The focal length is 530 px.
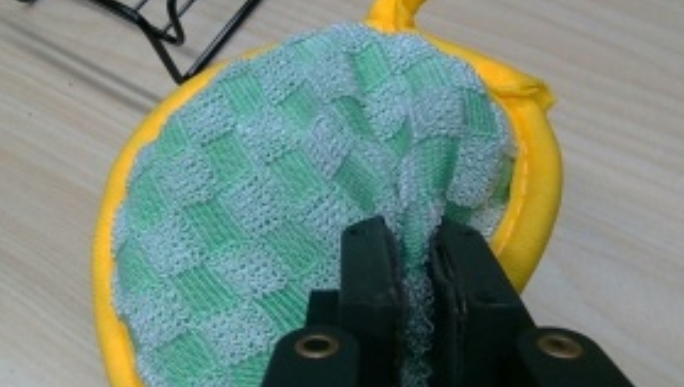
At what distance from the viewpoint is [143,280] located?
0.375 feet

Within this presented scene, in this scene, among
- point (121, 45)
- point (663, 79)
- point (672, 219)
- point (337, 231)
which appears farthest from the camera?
point (121, 45)

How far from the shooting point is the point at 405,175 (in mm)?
107

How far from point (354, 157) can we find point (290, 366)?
0.183ft

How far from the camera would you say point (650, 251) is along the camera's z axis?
196mm

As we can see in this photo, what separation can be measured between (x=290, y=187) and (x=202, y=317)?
32 millimetres

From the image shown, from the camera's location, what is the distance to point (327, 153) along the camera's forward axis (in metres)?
0.112

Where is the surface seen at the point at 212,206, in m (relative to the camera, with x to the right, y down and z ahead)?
(-0.027, 0.003, 0.114)

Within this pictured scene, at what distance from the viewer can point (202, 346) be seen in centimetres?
10.4

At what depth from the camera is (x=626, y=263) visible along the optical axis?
195mm

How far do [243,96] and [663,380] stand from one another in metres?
0.168

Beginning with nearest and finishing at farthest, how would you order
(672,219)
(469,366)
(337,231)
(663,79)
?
1. (469,366)
2. (337,231)
3. (672,219)
4. (663,79)

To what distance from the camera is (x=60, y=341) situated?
0.674ft

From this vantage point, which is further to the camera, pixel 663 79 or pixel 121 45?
pixel 121 45

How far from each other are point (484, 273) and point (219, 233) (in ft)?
0.185

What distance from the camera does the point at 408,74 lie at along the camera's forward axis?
0.117 meters

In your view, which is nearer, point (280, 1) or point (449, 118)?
point (449, 118)

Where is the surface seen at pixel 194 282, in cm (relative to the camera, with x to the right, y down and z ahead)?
(-3.0, 1.8, 10.9)

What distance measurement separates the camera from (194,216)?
11.4 cm

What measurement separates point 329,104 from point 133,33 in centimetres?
19.1

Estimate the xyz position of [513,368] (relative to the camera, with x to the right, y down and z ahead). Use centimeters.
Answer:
(2.3, 2.3, 6.9)

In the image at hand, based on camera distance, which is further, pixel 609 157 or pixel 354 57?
pixel 609 157
